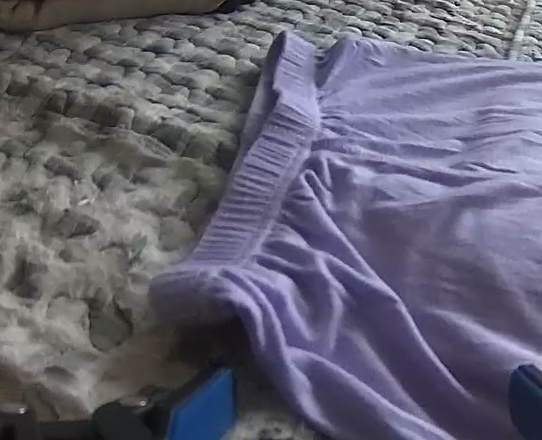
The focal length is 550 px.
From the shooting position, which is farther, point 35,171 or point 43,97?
point 43,97

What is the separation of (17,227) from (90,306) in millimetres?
54

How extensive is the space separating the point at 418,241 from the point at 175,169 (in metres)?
0.109

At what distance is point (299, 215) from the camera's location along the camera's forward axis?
0.681 feet

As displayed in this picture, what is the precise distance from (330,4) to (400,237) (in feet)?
0.923

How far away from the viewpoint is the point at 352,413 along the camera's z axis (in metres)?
0.157

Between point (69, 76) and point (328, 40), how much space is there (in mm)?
176

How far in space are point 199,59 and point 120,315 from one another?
0.194 meters

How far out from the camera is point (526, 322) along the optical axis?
7.15 inches

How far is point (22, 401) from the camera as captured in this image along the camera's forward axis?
0.493ft

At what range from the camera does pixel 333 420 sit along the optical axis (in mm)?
157

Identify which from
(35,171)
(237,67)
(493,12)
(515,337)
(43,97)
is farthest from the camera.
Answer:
(493,12)

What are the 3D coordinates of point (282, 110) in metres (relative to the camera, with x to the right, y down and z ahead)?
(0.005, -0.049, 0.247)

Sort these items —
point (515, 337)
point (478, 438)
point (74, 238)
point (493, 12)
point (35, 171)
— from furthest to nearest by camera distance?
point (493, 12) > point (35, 171) > point (74, 238) > point (515, 337) > point (478, 438)

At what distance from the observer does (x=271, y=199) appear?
0.214m

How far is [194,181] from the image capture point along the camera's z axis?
23.7 cm

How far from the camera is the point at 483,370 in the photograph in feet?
0.551

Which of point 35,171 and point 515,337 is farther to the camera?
point 35,171

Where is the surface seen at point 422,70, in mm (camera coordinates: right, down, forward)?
(90, -93, 321)

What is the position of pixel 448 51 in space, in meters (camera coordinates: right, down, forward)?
(0.127, -0.126, 0.381)

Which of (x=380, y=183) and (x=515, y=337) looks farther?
(x=380, y=183)

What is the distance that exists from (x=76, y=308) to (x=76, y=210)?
48mm

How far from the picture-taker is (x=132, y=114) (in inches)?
10.18
